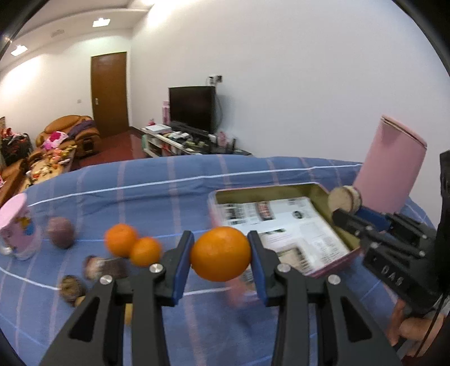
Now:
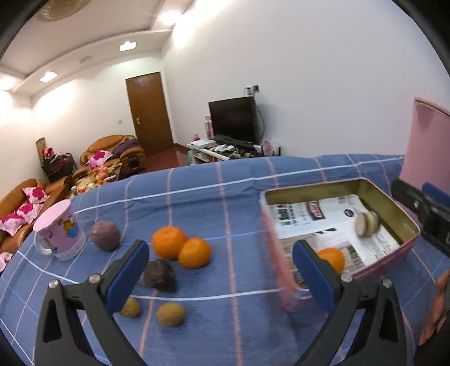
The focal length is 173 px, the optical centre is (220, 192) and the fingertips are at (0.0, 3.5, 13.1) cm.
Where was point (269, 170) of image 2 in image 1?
[221, 169]
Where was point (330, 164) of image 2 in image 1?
[283, 166]
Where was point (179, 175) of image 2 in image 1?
[133, 169]
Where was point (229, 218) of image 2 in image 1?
[179, 215]
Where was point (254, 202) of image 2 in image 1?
[203, 200]
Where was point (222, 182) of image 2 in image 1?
[173, 179]
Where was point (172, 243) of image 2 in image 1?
[125, 242]
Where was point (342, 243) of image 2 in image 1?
[290, 244]
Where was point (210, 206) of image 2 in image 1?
[161, 203]
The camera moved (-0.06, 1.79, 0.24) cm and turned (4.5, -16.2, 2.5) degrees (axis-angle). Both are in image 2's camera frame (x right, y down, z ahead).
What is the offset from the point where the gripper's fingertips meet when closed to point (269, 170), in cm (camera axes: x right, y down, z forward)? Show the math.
Same point in image 1: (221, 169)
Lens distortion: small
Corrected for the turn = (221, 169) rotated by (-4.5, 16.2, -2.5) degrees = (270, 181)
Disparity in y = 181 - 170 = 11 px
Pixels from centre = 181 - 192 = -11 px
Depth = (focal length * move down - pixels from centre * move ahead) / disparity = (173 * 1.79 - (-11) * 0.24) / 11 = (309.67 - (-2.64)) / 11 = 312.31 / 11 = 28.4 cm
Right of the camera ≈ 8.5 cm
Down from the camera ≈ -3.8 cm
From the fingertips = (right, down, depth) - fingertips = (8.5, -3.8, 28.4) - (0.0, 3.5, 13.1) = (8.5, -7.3, 15.3) cm
Would closing now pinch that exact spot? no
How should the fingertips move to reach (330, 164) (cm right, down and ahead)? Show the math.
Same point in image 1: (283, 166)
Lens distortion: too large to triangulate
Estimated depth ≈ 27.2 cm
Right of the camera ≈ 20.7 cm
Down from the camera ≈ -5.3 cm
From the fingertips = (right, down, depth) - fingertips = (20.7, -5.3, 27.2) - (0.0, 3.5, 13.1) = (20.7, -8.8, 14.1) cm
Would closing now pinch that exact spot? no
